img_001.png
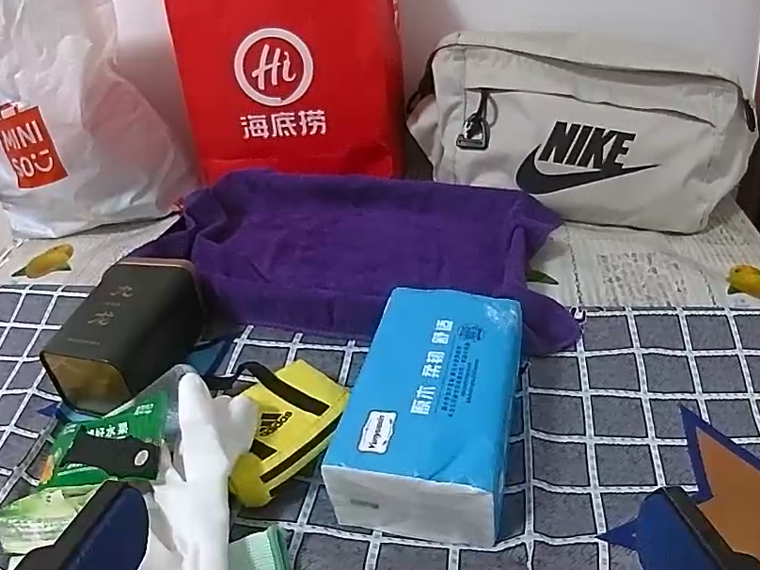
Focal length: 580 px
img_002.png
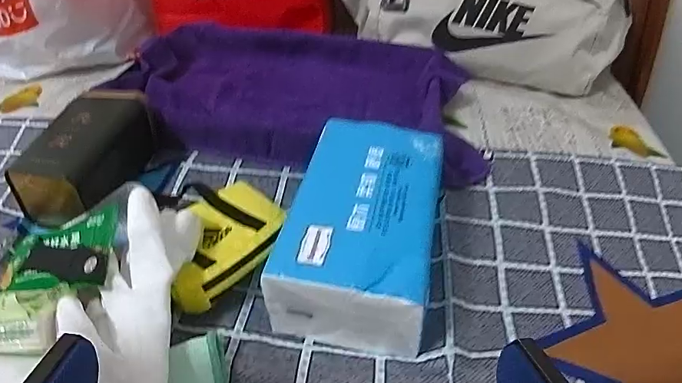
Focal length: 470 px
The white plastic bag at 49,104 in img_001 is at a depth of 0.49 meters.
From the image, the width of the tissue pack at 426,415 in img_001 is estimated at 0.09 meters.
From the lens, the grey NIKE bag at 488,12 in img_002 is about 0.47 meters away.
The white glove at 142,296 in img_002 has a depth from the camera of 0.25 meters.
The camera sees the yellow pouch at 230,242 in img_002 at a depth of 0.31 meters.
